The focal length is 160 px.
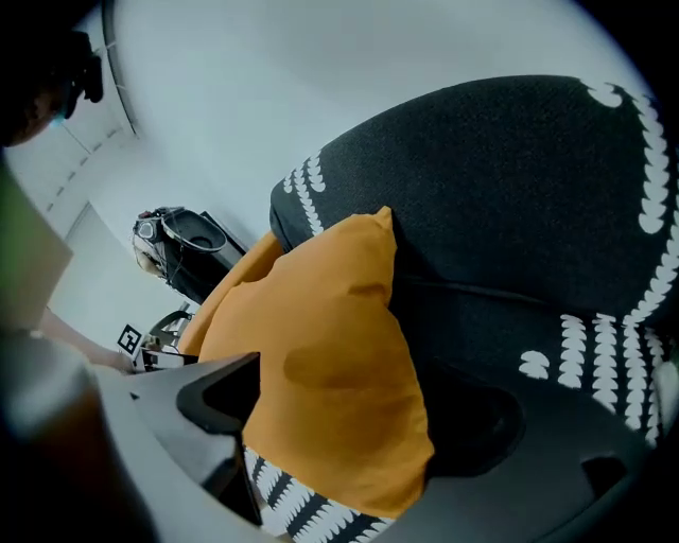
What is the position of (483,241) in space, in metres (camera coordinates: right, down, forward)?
(0.199, -0.048, 0.179)

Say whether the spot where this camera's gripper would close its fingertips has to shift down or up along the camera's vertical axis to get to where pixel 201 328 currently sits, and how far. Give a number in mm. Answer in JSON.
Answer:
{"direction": "down", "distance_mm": 116}

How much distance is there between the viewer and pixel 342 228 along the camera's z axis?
201 millimetres

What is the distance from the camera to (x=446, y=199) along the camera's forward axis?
18.4 cm

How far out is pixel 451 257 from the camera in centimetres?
22.7

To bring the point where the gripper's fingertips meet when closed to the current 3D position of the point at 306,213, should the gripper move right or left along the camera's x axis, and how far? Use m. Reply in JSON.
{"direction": "left", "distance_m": 0.083}

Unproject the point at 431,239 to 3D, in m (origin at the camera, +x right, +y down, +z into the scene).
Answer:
(0.143, -0.058, 0.231)

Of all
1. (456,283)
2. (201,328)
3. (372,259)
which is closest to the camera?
(372,259)

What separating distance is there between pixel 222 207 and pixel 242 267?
88.0 centimetres

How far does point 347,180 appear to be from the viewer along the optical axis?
26.6 cm

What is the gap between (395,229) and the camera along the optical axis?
26.3 centimetres

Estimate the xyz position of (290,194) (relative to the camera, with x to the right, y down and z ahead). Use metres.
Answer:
(-0.139, -0.224, 0.405)

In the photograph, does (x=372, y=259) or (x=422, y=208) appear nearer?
(x=372, y=259)

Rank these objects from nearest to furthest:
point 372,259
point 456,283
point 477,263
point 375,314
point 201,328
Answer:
point 375,314 < point 372,259 < point 477,263 < point 456,283 < point 201,328

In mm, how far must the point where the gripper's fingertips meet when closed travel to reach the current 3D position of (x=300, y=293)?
59

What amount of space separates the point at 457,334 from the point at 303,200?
1.416 feet

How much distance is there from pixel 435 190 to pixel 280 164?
0.445 m

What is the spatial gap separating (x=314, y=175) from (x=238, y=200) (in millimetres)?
702

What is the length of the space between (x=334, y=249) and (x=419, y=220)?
150 mm

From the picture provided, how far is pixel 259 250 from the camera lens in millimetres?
520

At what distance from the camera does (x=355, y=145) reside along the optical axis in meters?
0.223

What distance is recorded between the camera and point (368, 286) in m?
0.150

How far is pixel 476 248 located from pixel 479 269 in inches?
1.57

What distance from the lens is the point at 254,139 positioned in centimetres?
37.5

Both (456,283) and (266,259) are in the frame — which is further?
(266,259)

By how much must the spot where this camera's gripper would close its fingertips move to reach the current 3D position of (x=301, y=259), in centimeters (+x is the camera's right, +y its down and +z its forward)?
(-3.4, -7.0, 6.1)

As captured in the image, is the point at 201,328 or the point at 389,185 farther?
the point at 201,328
